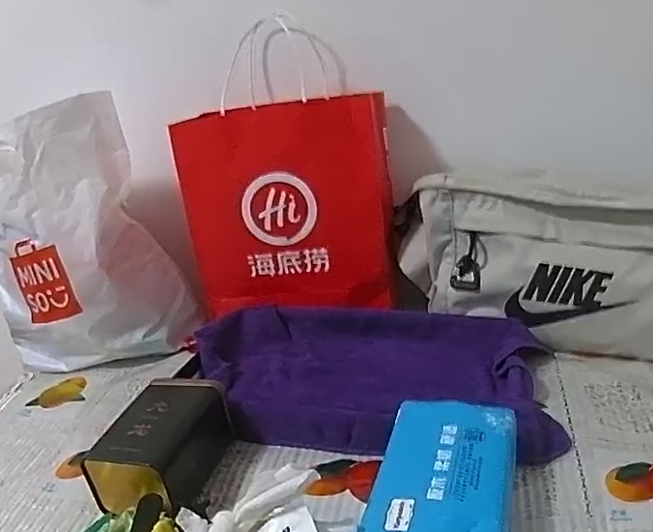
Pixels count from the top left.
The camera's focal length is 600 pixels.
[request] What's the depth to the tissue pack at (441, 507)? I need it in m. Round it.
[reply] 0.32 meters
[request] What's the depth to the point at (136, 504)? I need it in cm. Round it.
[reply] 42 centimeters
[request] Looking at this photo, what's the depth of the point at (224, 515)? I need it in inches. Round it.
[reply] 13 inches
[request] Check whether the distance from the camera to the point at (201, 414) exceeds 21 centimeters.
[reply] Yes
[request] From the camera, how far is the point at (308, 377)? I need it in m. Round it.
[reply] 0.60 meters
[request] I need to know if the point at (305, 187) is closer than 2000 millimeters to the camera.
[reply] Yes
